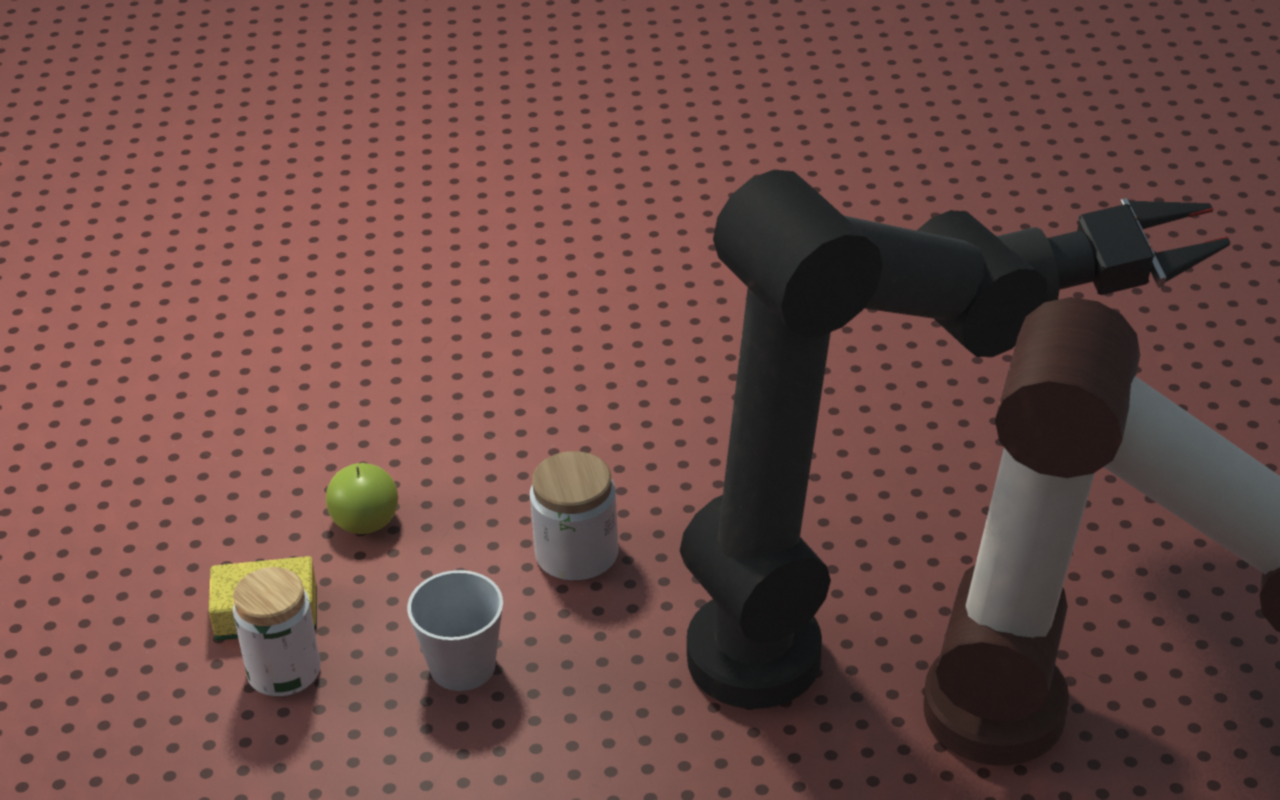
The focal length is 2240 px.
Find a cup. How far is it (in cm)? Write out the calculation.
Pixel: (452, 618)
Endpoints: (445, 687), (459, 570)
Size in the image = sqrt((459 - 445)**2 + (687 - 570)**2) = 118 px
True size ~ 10.8 cm
Distance from the camera = focal length * true size / size in the image = 2240 * 10.8 / 118 = 205.0 cm
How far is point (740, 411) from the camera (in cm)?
186.0
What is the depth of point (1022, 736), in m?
1.95
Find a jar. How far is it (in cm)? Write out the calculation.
Pixel: (574, 516)
Endpoints: (570, 451), (577, 579)
Size in the image = sqrt((577 - 570)**2 + (579 - 451)**2) = 128 px
True size ~ 12.3 cm
Distance from the camera = focal length * true size / size in the image = 2240 * 12.3 / 128 = 215.2 cm
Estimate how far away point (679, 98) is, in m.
2.78
